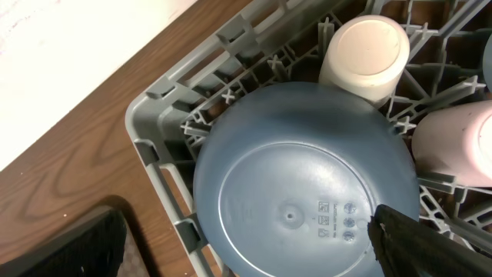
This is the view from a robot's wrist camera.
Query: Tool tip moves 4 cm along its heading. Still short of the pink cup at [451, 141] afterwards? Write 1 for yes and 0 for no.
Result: 1
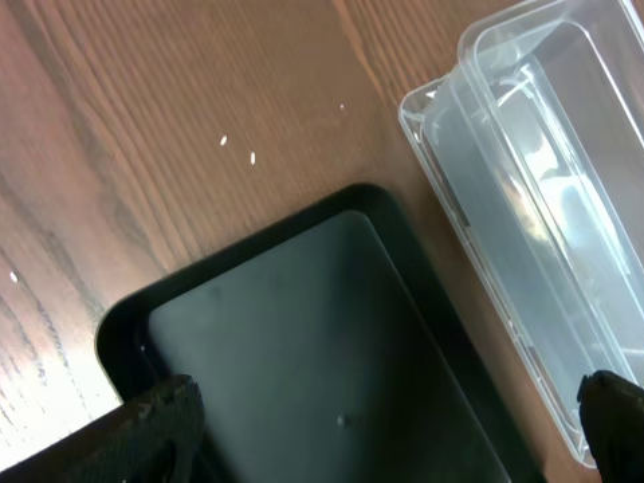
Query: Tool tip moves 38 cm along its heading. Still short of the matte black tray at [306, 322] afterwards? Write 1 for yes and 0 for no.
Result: 0
